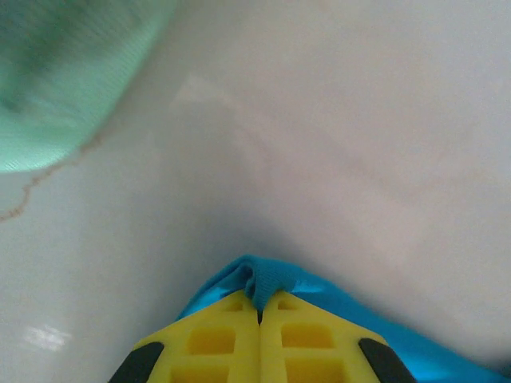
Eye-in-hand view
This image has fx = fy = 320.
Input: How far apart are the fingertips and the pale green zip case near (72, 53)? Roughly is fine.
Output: about 9cm
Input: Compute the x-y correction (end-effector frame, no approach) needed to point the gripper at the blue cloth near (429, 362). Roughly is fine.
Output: right: 8cm, down: 6cm
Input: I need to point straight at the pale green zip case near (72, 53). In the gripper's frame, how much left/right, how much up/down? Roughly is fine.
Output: left: 5cm, up: 7cm
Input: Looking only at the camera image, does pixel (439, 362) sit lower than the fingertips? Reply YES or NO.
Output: YES
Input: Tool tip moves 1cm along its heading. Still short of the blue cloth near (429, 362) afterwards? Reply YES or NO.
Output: YES
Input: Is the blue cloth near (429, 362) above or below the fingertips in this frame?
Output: below
